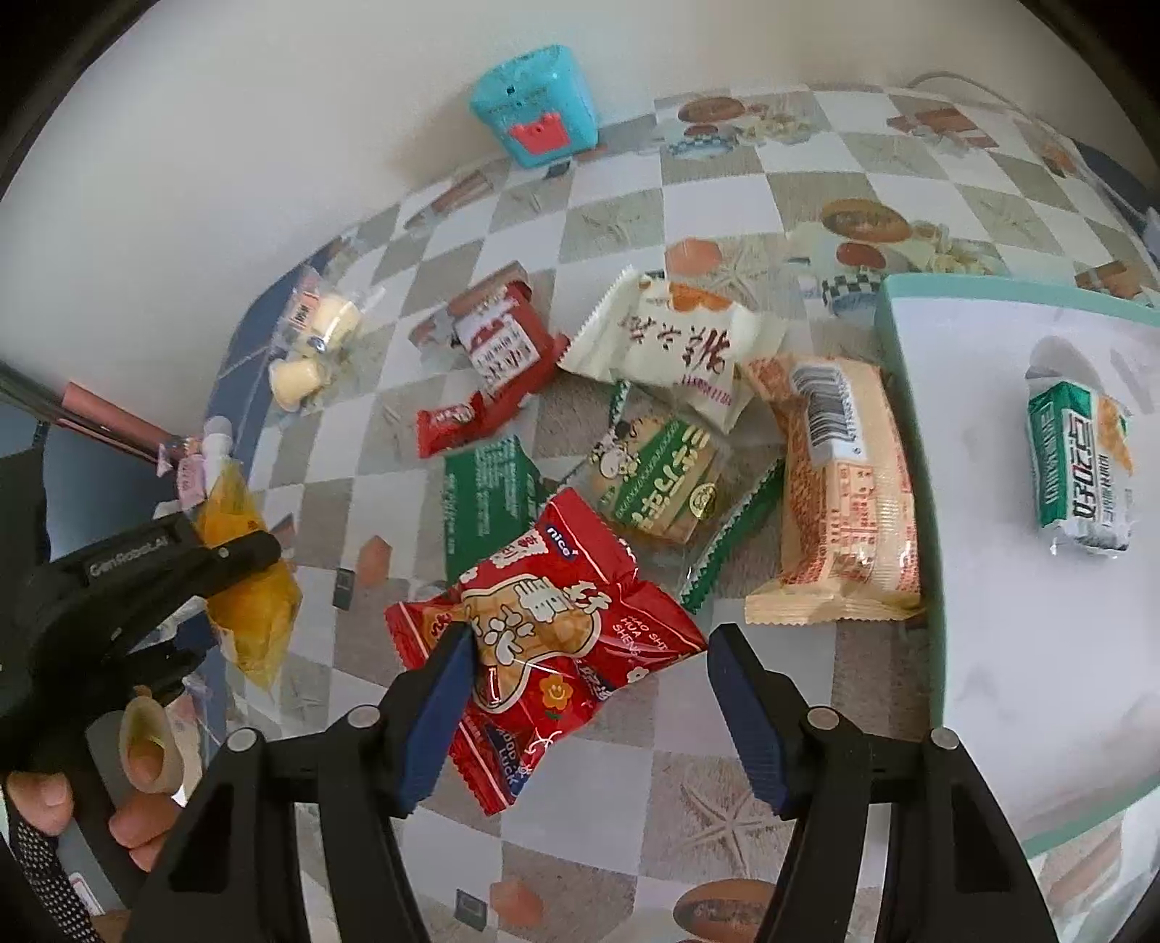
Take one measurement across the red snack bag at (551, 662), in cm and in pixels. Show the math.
Real span ≈ 5.2 cm
Edges: (483, 561), (590, 719)
Apparent span = √((590 − 483)² + (719 − 561)²) = 191 px
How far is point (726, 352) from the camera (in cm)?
16.3
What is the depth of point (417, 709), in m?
0.075
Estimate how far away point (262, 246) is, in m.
0.404
